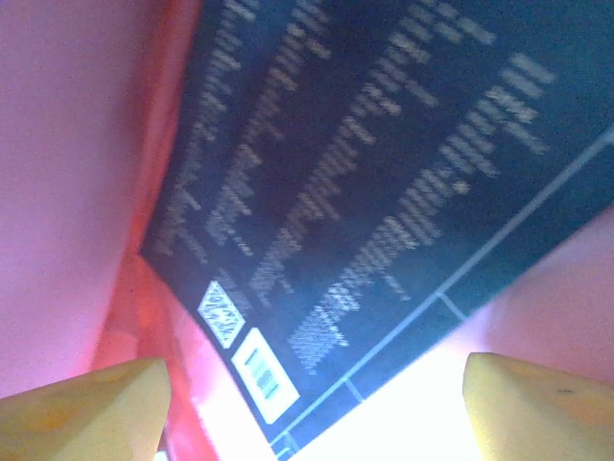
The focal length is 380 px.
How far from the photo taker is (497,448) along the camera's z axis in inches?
3.05

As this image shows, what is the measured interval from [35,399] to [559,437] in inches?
3.60

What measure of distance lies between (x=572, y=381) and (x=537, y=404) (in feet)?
0.045

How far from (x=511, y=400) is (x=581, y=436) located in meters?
0.016

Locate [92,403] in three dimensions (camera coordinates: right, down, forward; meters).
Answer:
(-0.039, 0.030, 0.067)

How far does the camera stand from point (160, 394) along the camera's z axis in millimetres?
90

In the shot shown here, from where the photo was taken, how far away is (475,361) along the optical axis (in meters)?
0.086

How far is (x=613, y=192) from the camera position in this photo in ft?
0.241

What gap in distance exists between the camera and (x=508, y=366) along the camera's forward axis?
0.080m

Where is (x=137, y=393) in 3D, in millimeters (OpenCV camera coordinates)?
(-35, 33, 79)

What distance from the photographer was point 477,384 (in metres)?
0.086

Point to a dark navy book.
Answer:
(384, 164)

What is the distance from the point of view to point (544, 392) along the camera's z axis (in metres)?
0.069

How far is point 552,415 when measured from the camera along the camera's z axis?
62mm
